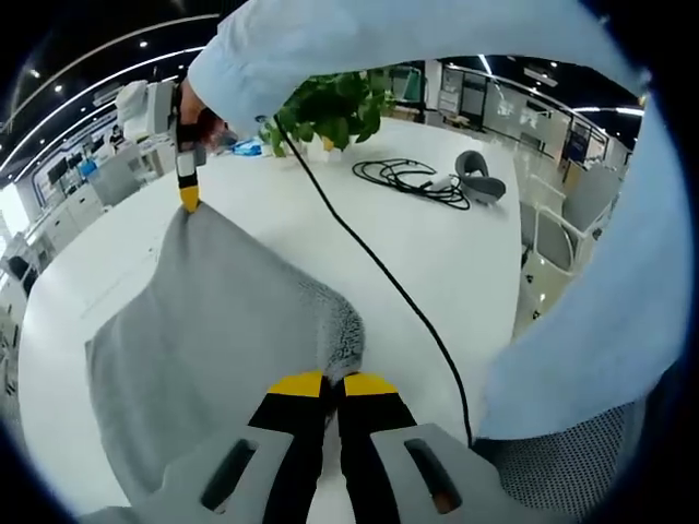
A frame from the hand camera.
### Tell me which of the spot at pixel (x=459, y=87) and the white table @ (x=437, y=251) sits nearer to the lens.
the white table @ (x=437, y=251)

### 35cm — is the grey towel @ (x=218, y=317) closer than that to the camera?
yes

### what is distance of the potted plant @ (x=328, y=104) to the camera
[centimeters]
around 48.2cm

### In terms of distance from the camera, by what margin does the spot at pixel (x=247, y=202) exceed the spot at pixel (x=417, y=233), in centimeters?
around 8.0cm

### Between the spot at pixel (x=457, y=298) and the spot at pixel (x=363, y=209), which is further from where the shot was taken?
the spot at pixel (x=363, y=209)

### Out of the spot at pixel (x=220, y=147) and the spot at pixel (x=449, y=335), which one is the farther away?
the spot at pixel (x=220, y=147)

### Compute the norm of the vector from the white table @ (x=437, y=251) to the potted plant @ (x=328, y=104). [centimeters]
around 44.8cm

